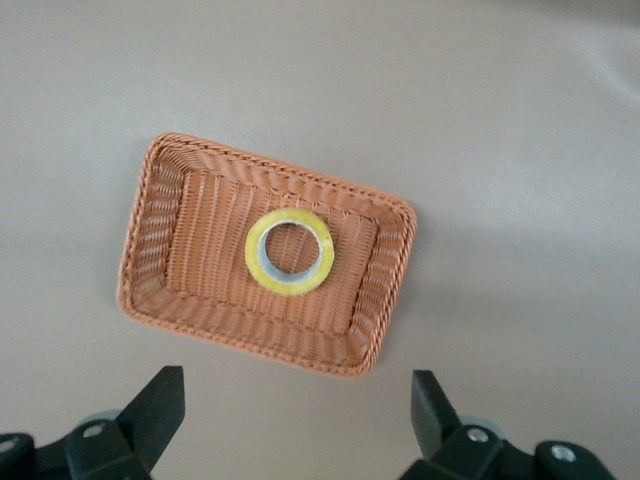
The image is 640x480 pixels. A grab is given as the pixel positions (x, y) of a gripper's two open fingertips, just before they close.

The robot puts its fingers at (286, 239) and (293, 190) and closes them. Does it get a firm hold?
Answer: Yes

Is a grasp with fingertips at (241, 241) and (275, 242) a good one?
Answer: Yes

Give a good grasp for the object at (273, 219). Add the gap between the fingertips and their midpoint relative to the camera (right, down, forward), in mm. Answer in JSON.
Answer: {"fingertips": [[244, 228], [274, 242]], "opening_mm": 44, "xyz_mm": [-84, -12, 516]}

